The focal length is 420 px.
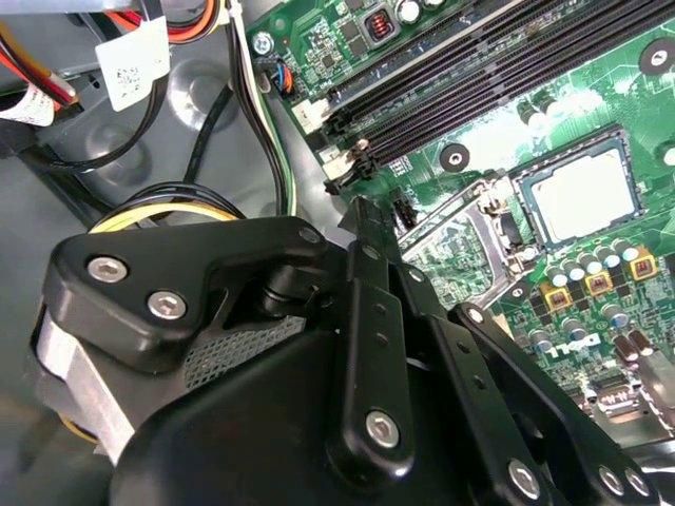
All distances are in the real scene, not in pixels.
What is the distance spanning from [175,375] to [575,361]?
8.52 inches

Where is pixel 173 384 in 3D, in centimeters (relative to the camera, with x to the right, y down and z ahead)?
(-2.8, 2.3, 7.2)

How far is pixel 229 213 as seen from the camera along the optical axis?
15.0 cm

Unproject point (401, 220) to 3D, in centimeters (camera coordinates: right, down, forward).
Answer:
(2.7, -1.3, 17.7)

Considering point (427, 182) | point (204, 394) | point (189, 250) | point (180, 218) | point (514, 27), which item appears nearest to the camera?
point (204, 394)

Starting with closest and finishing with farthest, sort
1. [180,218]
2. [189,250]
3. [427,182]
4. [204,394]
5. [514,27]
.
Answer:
[204,394] → [189,250] → [514,27] → [427,182] → [180,218]

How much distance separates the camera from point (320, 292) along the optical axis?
0.369 ft

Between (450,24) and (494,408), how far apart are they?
118 mm

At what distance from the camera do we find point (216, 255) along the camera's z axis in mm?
89

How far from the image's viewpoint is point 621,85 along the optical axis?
0.151 metres

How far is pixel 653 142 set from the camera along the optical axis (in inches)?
6.29

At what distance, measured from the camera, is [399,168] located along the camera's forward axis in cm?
17.4

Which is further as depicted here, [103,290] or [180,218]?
[180,218]

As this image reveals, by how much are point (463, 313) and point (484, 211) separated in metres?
0.070

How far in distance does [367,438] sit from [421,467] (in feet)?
0.046

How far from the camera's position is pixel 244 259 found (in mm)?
95

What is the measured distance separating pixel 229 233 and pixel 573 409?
0.294ft

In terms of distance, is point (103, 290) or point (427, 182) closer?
point (103, 290)

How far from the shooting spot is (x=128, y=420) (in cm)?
6.3

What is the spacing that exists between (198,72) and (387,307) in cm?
13.2

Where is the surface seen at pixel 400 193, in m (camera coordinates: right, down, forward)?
(0.026, -0.024, 0.174)

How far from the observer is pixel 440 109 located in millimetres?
156

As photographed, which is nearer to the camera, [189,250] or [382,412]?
[382,412]
